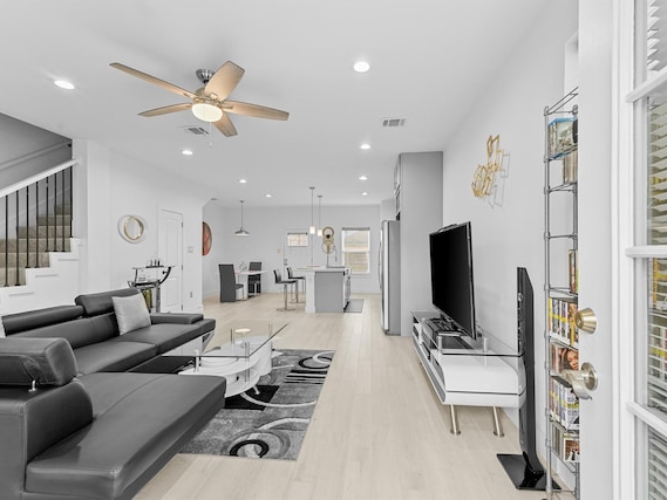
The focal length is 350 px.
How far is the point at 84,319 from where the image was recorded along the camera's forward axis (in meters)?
3.24

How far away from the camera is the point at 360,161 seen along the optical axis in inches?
224

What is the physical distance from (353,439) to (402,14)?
2.75 metres

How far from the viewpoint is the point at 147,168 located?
236 inches

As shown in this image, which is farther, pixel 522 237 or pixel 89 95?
pixel 89 95

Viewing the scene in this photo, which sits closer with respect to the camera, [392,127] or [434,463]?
[434,463]

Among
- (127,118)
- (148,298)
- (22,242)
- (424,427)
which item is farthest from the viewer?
(148,298)

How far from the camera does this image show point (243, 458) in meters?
2.11

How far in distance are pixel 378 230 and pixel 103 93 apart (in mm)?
8286

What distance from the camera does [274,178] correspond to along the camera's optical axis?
7.02 meters

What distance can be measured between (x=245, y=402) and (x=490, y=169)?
9.25 ft

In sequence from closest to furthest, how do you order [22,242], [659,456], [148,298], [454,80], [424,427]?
[659,456] < [424,427] < [454,80] < [22,242] < [148,298]

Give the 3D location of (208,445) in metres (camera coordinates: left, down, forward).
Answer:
(0.79, 1.24, 2.25)

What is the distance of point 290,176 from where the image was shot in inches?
269

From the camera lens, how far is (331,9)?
85.1 inches

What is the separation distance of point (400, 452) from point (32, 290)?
4457mm

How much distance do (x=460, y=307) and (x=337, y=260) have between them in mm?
8209

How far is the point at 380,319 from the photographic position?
6503 mm

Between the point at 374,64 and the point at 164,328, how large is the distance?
10.4 feet

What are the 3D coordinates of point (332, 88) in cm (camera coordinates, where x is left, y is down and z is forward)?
(1, -147, 319)

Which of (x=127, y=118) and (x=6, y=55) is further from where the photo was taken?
(x=127, y=118)

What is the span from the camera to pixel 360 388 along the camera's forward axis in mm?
3182

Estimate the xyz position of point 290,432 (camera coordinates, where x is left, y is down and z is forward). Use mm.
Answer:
(292, 1244, 2393)
